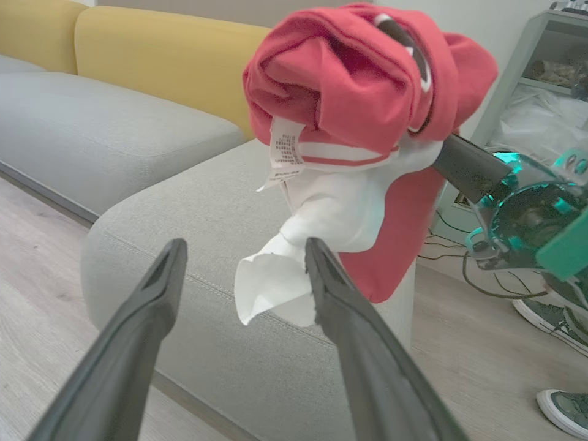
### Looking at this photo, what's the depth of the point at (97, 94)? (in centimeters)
100.9 cm

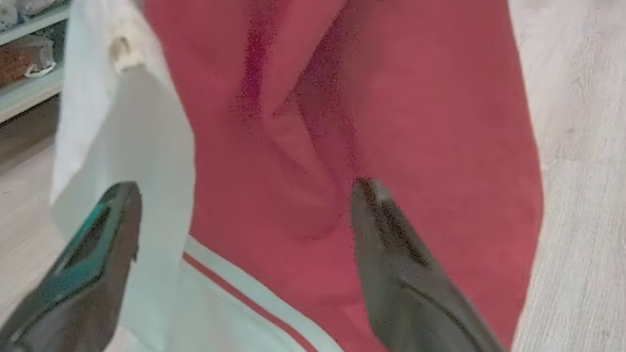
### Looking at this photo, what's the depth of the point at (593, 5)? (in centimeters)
168.0 cm

